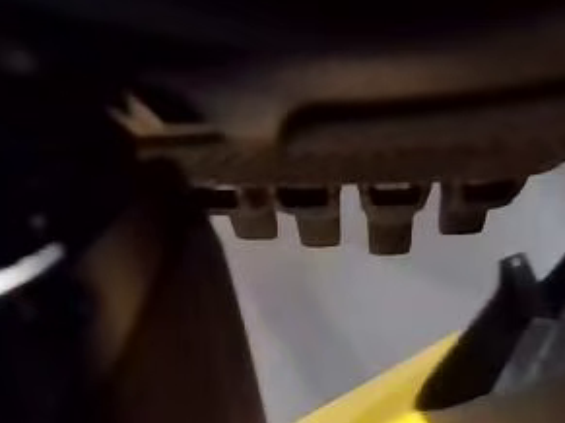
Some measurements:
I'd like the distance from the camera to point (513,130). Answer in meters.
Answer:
0.063
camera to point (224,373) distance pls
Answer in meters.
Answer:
0.071
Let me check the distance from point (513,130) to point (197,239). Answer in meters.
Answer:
0.037
